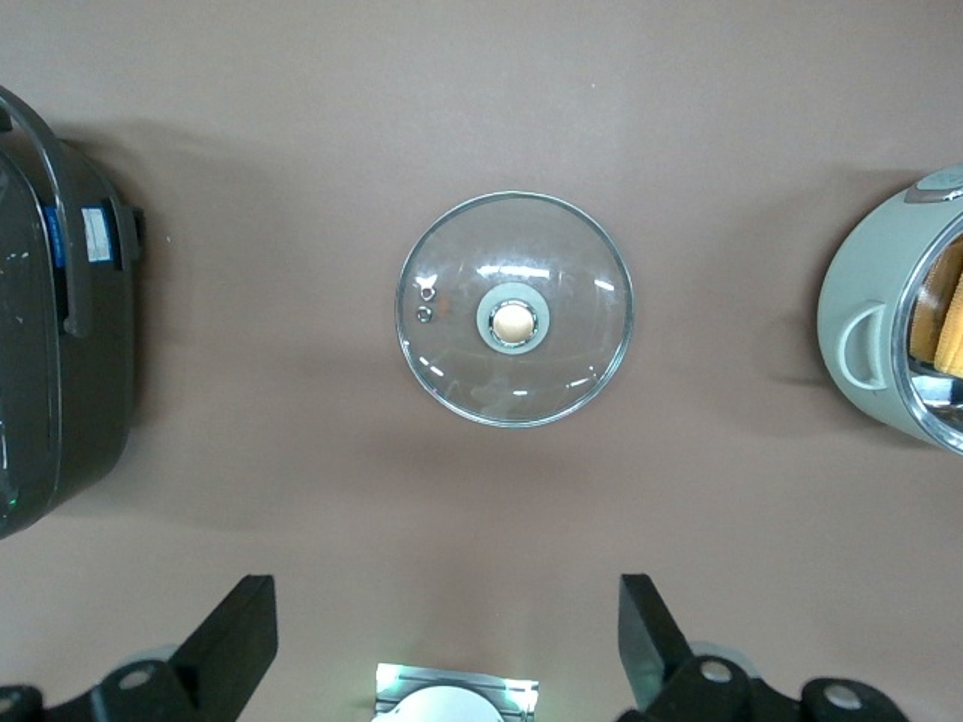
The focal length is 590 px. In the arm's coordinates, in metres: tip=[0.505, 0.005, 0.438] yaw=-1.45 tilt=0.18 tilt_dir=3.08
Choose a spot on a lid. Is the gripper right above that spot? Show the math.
Lid: pixel (513, 309)
Spot straight below the gripper: (489, 316)
Error right in the picture ≈ 0.024 m
Error up in the picture ≈ 0.009 m
Picture right, in the arm's axes = (cos(yaw), sin(yaw)) = (cos(-1.45), sin(-1.45)) = (0.121, -0.993)
Picture up, in the arm's axes = (-sin(yaw), cos(yaw)) = (0.993, 0.121)
Move = error right × picture right + error up × picture up = 0.024 × (0.121, -0.993) + 0.009 × (0.993, 0.121) = (0.012, -0.023) m
Target = tip + move = (0.505, 0.005) + (0.012, -0.023) = (0.517, -0.018) m
Distance to move = √(0.012² + (-0.023)²) = 0.026 m
Lined up (within 0.02 m)? 0.026 ≥ 0.02, so no
